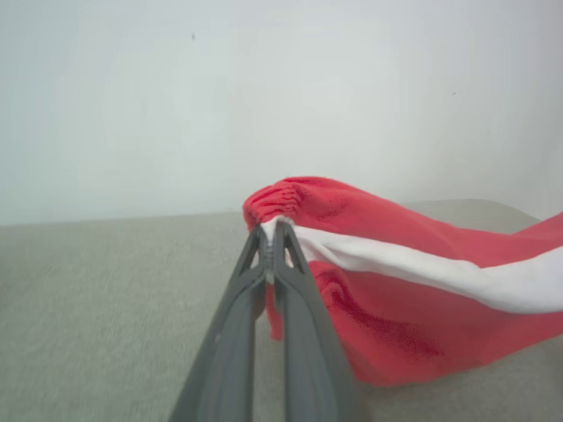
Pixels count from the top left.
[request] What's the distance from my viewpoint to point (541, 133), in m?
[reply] It's about 0.858 m away.
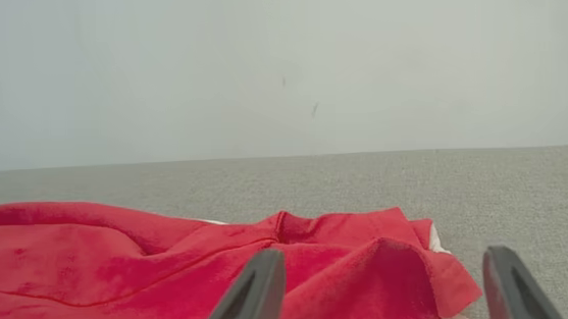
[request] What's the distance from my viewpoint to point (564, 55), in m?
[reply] It's about 0.581 m away.
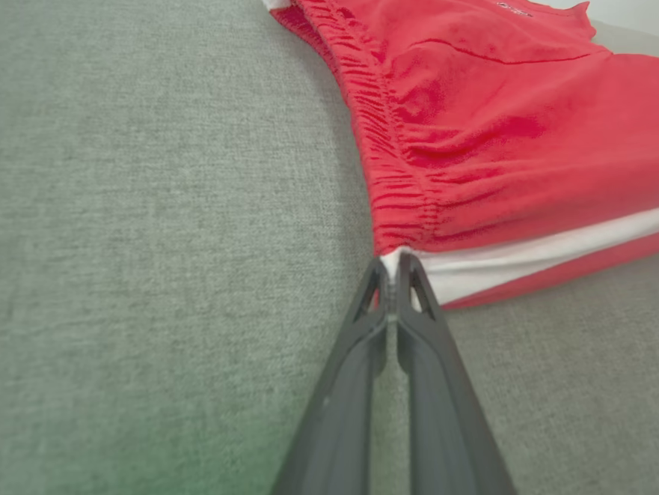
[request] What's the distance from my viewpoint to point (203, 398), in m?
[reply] It's about 0.103 m away.
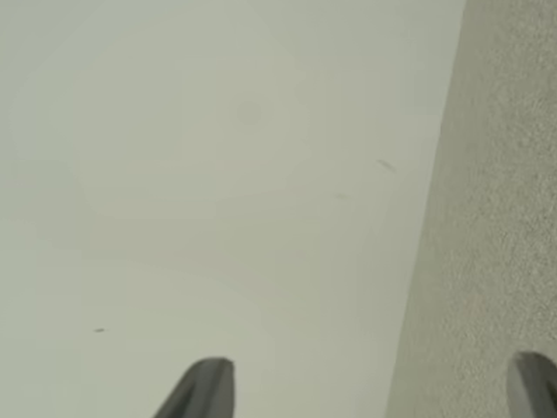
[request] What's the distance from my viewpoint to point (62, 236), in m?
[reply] It's about 0.683 m away.
